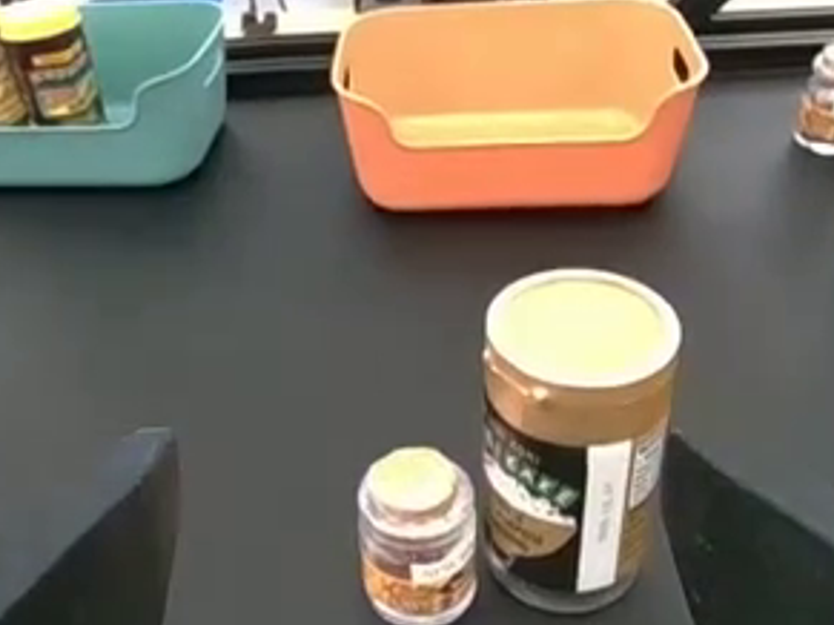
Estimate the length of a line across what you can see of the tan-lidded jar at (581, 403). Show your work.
Real span ≈ 12.1 cm
Edges: (581, 270), (581, 612)
Span in the image = 612 − 270 = 342 px
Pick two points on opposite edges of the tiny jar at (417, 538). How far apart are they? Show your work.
Real span ≈ 4.1 cm
Edges: (359, 538), (477, 538)
Span in the image = 477 − 359 = 118 px
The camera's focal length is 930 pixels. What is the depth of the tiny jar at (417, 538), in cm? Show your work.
Distance from the camera = focal length × real span ÷ span in the image = 930 × 4.1 ÷ 118 = 32.3 cm
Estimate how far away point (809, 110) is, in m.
0.577
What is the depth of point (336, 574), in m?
0.359
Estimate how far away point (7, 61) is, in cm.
60.3
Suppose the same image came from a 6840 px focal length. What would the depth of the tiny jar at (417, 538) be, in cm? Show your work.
Distance from the camera = focal length × real span ÷ span in the image = 6840 × 4.1 ÷ 118 = 237.7 cm
